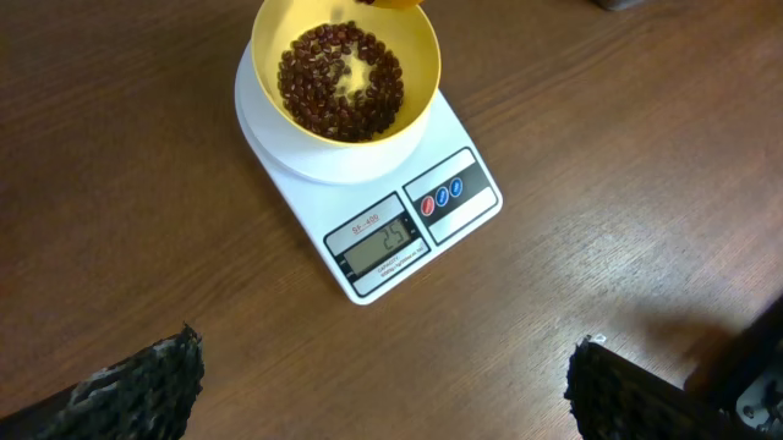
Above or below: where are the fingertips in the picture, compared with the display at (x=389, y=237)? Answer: below
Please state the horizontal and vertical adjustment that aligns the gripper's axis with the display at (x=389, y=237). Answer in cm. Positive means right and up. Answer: [-0.2, -7.6]
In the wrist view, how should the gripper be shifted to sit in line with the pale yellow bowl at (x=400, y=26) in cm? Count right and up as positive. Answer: [+0.6, +7.3]
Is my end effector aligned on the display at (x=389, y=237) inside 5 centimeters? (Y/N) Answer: N
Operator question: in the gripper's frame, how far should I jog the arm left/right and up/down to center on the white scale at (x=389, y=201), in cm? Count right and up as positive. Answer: [-0.2, -5.0]
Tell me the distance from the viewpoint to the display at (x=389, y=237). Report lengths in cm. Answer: 31.0
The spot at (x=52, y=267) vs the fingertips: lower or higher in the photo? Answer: higher
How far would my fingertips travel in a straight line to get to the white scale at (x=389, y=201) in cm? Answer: 21.9
